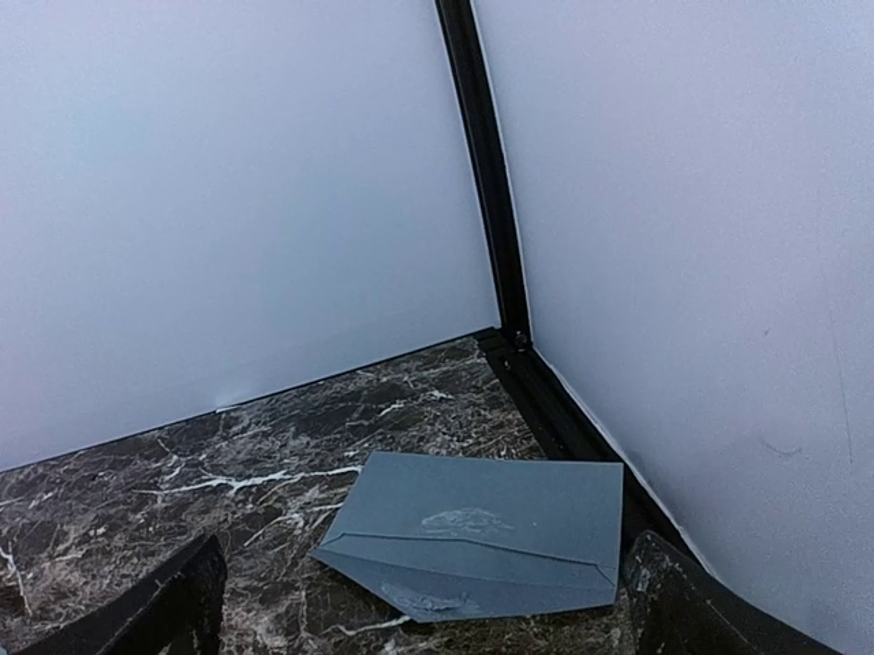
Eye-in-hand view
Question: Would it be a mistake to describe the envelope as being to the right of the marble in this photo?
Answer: no

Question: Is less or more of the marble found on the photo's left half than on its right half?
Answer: more

